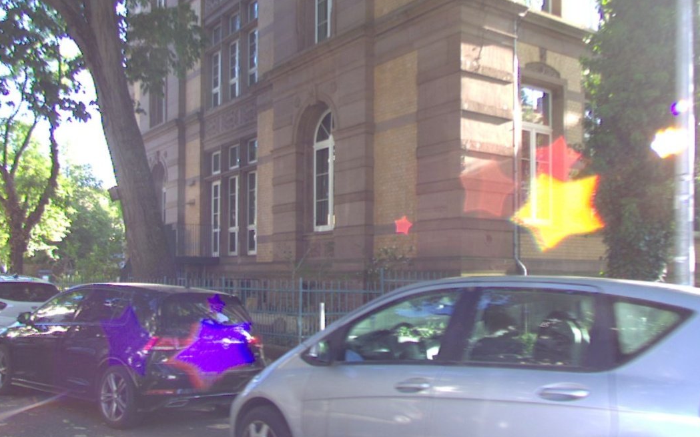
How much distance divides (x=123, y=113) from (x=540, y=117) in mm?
9556

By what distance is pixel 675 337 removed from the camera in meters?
3.04

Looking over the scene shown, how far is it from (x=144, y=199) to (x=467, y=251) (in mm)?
7251

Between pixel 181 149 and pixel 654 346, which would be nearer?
pixel 654 346

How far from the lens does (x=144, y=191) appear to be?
1492 centimetres

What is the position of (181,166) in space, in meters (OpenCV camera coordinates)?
(-6.02, -1.81, 23.48)

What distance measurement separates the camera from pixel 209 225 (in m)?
22.3

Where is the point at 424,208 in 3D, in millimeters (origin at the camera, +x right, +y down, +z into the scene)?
(1491, -195, 13653)

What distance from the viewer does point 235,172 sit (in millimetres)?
20864

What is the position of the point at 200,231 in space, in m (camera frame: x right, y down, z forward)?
(-5.08, 0.45, 22.33)

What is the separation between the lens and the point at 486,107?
13.3 meters

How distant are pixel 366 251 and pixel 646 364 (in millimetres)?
9292

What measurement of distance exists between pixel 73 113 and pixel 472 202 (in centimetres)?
1333

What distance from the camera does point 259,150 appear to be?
71.0ft

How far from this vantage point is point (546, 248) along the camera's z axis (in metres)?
14.5

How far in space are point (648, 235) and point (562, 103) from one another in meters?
6.47

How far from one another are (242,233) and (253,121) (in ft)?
10.8

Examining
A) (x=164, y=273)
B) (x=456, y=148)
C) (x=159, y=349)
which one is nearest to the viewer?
(x=159, y=349)

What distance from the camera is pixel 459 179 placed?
1293 cm

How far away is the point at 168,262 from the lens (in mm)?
14762

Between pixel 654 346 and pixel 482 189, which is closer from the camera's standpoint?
pixel 654 346

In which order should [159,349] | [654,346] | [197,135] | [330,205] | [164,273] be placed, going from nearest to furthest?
[654,346], [159,349], [164,273], [330,205], [197,135]
